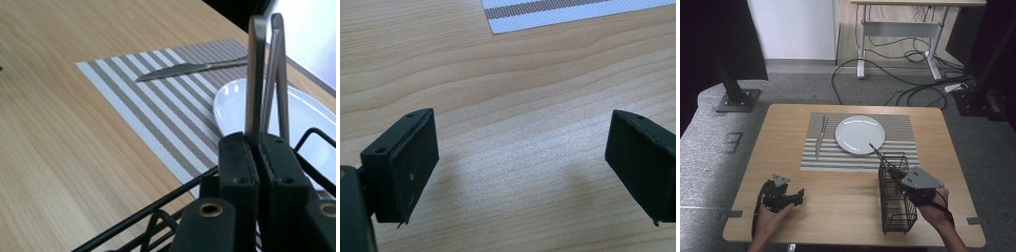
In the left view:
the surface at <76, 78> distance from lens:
0.40 m.
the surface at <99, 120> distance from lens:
0.35 m.
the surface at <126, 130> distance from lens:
0.35 m.
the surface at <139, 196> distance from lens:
0.29 m.
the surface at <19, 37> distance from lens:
0.44 m.
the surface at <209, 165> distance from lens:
0.33 m.
